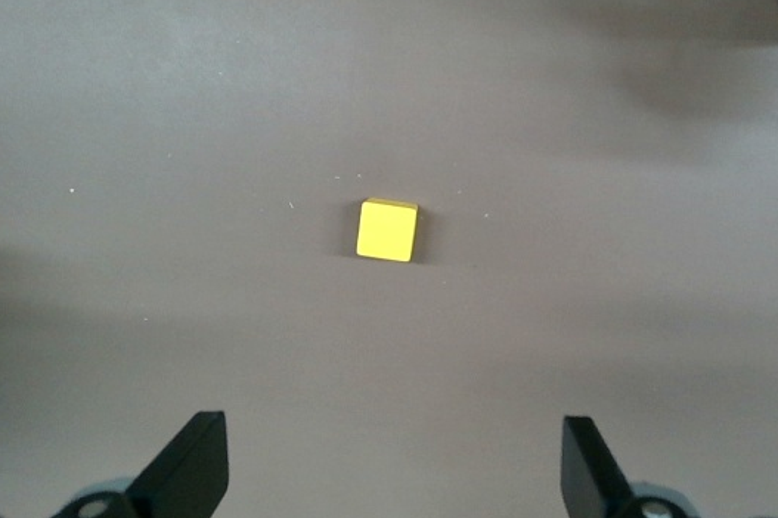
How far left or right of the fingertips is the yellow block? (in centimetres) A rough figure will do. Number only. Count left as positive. 3
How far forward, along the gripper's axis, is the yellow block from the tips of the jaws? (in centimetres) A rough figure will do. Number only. 36
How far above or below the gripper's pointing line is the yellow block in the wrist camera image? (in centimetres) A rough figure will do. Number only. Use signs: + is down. -2
